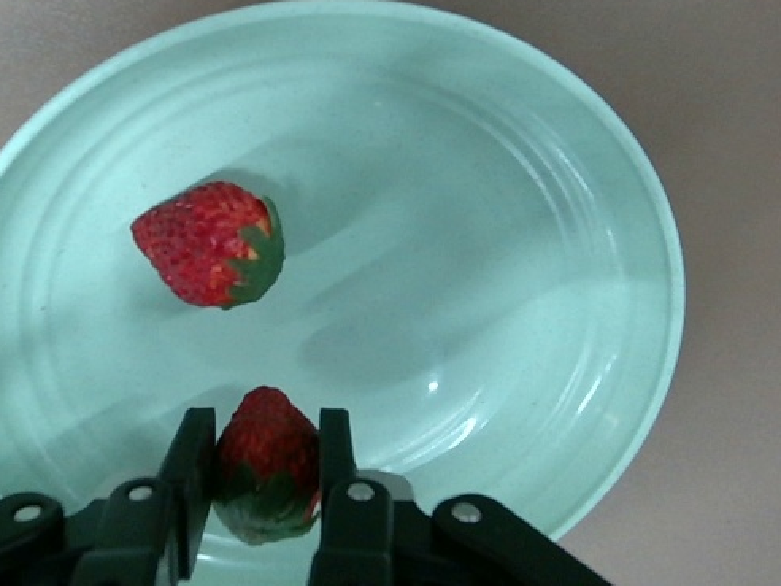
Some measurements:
[request] Please say whether the mint-green plate seen at (477, 296) appears left or right of the red strawberry seen at (211, 240) in the photo.
A: left B: right
[reply] B: right
[request] Fingers open to 2 centimeters. Is the red strawberry seen at (211, 240) narrow enough for them?
A: No B: Yes
[reply] A: No
